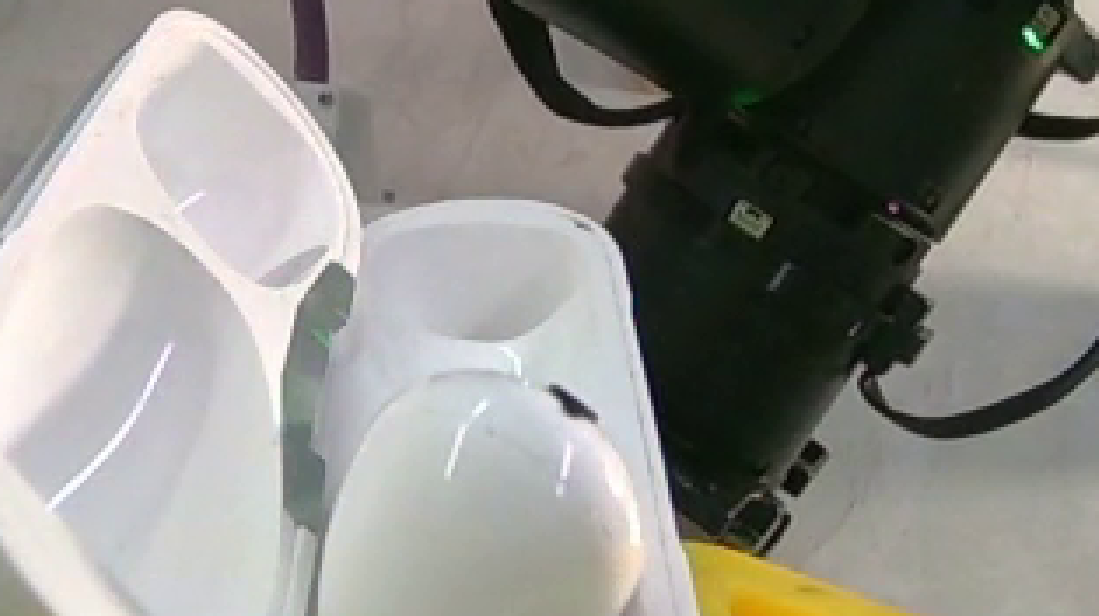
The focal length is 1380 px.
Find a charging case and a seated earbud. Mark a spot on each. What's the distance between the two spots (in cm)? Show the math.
Charging case: pixel (124, 407), depth ≈ 6.4 cm
Seated earbud: pixel (481, 554), depth ≈ 5.9 cm
Difference across the image ≈ 1.7 cm
Depth difference = 6.4 − 5.9 = 0.5 cm
Total distance = √(difference across the image² + depth difference²) = √(1.7² + 0.5²) = 1.8 cm
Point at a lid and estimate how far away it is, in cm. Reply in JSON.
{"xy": [162, 292], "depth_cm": 7.1}
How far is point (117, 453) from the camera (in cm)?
6.1
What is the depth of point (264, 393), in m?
0.071
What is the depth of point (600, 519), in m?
0.059
